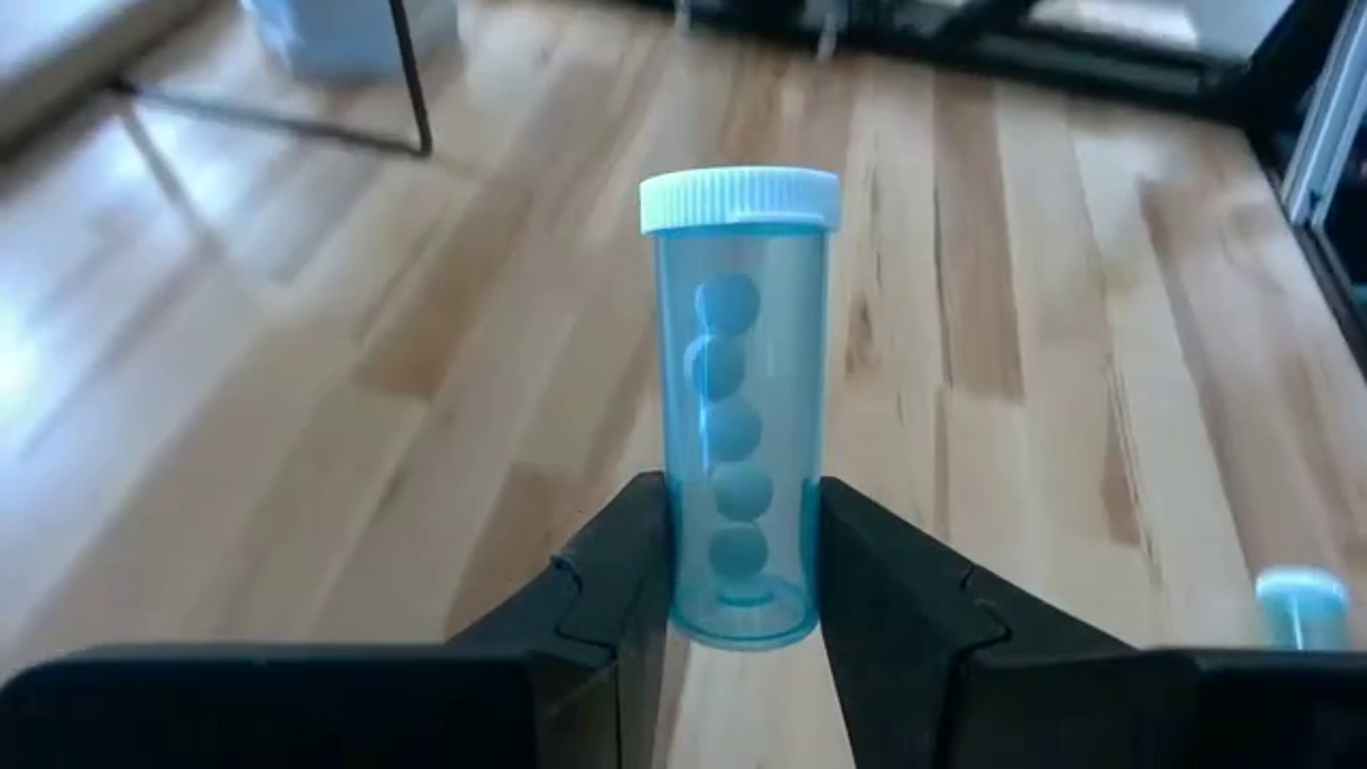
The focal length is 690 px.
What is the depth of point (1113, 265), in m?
0.392
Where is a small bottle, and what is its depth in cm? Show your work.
Position in the image: (742, 223)
Edges: (740, 167), (740, 648)
Apparent size = 648 − 167 = 481 px
True size ≈ 6.3 cm
Distance = focal length × true size ÷ apparent size = 690 × 6.3 ÷ 481 = 9.0 cm
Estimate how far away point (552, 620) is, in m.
0.062
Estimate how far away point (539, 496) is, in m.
0.277
